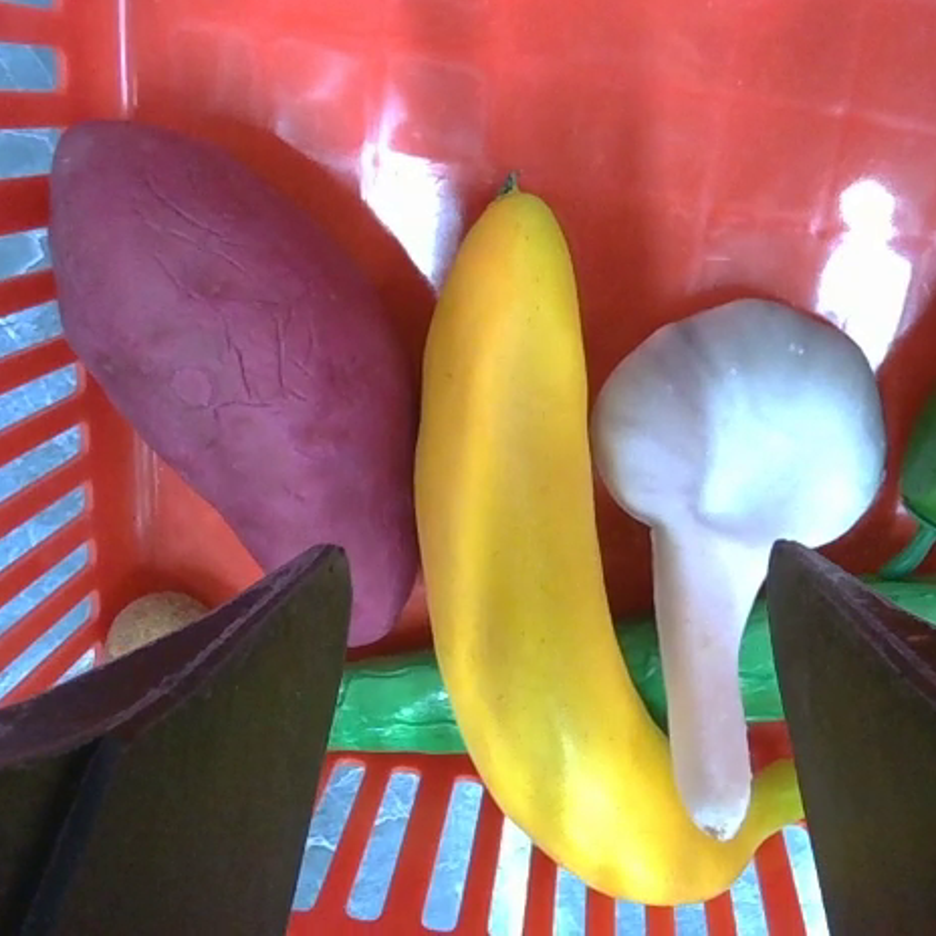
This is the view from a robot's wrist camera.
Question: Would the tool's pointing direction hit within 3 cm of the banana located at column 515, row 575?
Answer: Yes.

